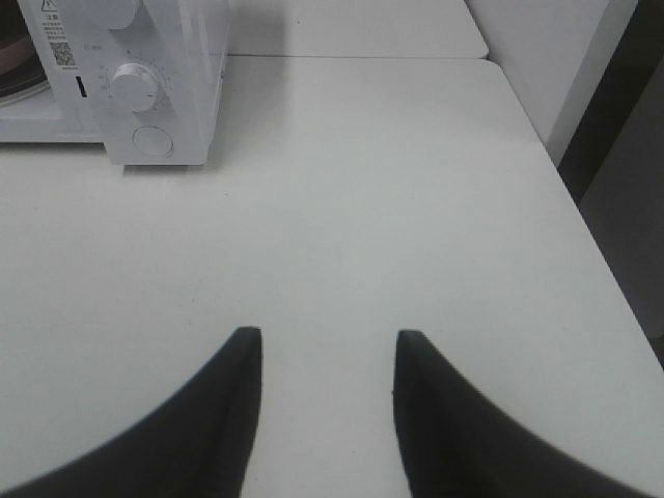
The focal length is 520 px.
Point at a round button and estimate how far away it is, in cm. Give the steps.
Pixel: (153, 140)
Endpoints: (133, 141), (172, 141)
Span in the image = 172 − 133 = 39 px
True span ≈ 3.6 cm
Distance = focal length × true span ÷ span in the image = 520 × 3.6 ÷ 39 = 48.0 cm
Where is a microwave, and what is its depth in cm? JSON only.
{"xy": [122, 75], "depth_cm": 42.5}
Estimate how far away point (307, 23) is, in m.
0.743
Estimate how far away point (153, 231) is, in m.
0.472
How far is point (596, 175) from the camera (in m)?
1.269
